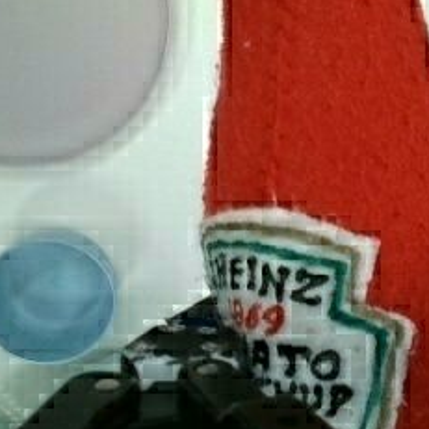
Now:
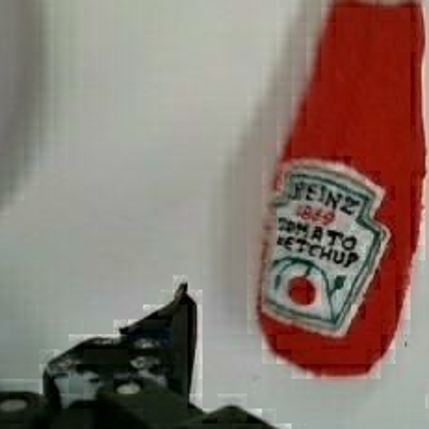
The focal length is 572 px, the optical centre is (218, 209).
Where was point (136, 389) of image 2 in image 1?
on the gripper
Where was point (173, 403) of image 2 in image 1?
on the gripper
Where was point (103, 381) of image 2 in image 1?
on the gripper
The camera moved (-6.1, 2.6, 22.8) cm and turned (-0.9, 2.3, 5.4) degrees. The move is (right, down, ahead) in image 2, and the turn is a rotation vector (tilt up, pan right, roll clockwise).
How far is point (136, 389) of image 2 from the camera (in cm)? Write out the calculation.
Same point in image 1: it moves with the camera, so can't triangulate
Depth by eye ≈ 9.9 cm
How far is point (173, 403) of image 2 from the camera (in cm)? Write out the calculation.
Same point in image 1: it moves with the camera, so can't triangulate
Depth by eye ≈ 9.6 cm
